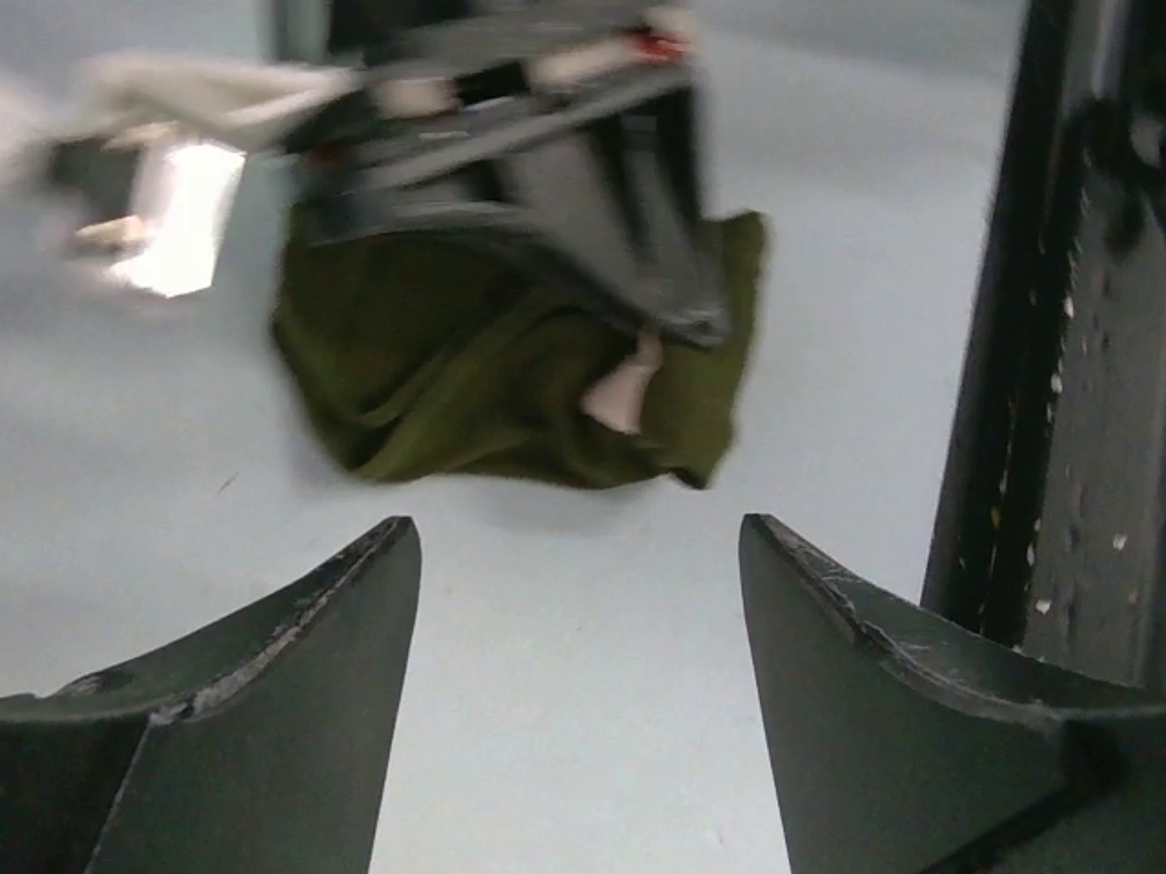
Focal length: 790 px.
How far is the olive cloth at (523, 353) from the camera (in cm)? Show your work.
Actual size ≈ 16.6 cm
Edge pixels: (283, 357), (750, 350)
Size in pixels = sqrt((750 - 283)^2 + (357 - 350)^2) = 467 px
Distance = focal length * actual size / size in pixels = 790 * 16.6 / 467 = 28.1 cm
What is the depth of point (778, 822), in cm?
25.4
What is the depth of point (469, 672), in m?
0.26
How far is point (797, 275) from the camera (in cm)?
30.1
